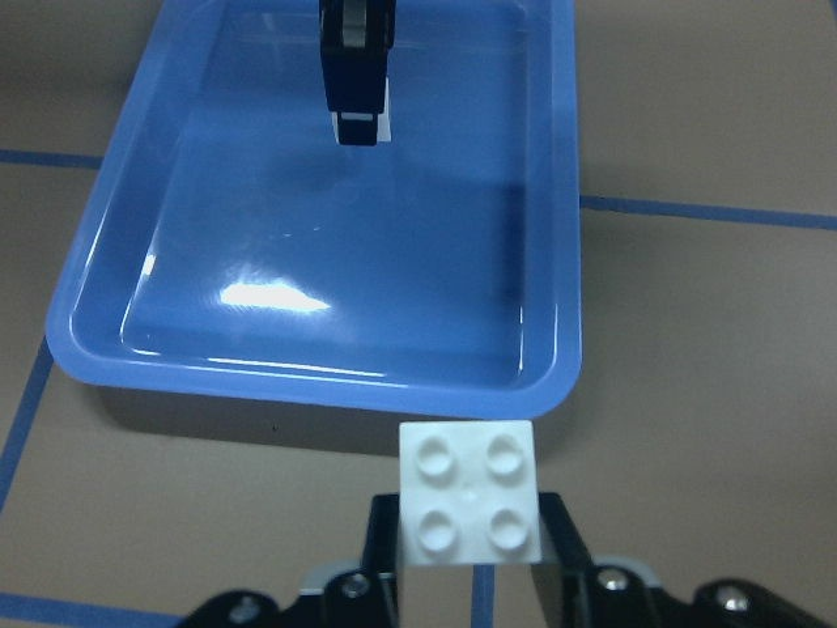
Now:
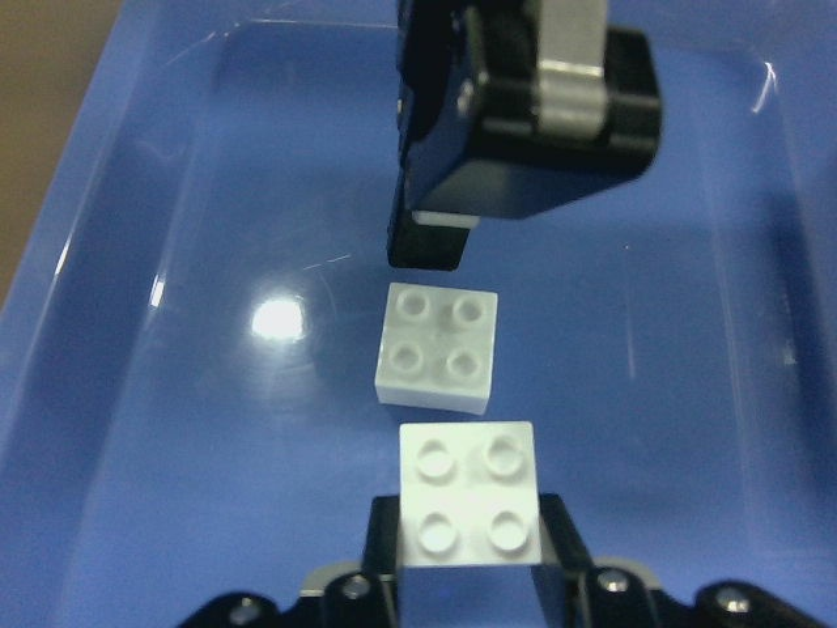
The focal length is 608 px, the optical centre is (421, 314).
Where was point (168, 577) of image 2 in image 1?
[197, 231]
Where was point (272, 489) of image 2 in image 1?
[248, 198]
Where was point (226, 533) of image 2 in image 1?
[225, 215]
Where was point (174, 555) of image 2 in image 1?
[201, 223]
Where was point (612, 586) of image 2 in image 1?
on the gripper
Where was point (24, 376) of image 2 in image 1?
[133, 135]
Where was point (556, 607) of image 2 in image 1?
on the gripper
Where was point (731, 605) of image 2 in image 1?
on the gripper
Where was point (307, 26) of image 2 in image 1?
out of view
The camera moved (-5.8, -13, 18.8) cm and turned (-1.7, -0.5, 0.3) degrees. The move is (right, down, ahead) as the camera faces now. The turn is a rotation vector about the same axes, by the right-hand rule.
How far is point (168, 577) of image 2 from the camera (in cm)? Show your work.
Match in image 1: (197, 231)
Lens distortion: small
Corrected for the turn = (197, 231) rotated by (1.7, 0.5, -0.3) degrees = (202, 214)
Parallax in y = 214 - 577 = -363 px
Pixels from centre = 214 - 314 = -100 px
Depth = (focal length * move down - pixels from centre * move ahead) / parallax = (608 * (-13) - (-100) * 18.8) / (-363) = (-7904 - (-1880)) / (-363) = -6024 / (-363) = 16.6 cm
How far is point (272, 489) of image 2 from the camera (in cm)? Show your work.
Match in image 1: (248, 198)
Lens distortion: small
Corrected for the turn = (248, 198) rotated by (1.7, 0.5, -0.3) degrees = (252, 180)
Parallax in y = 180 - 489 = -309 px
Pixels from centre = 180 - 314 = -134 px
Depth = (focal length * move down - pixels from centre * move ahead) / parallax = (608 * (-13) - (-134) * 18.8) / (-309) = (-7904 - (-2519.2)) / (-309) = -5384.8 / (-309) = 17.4 cm
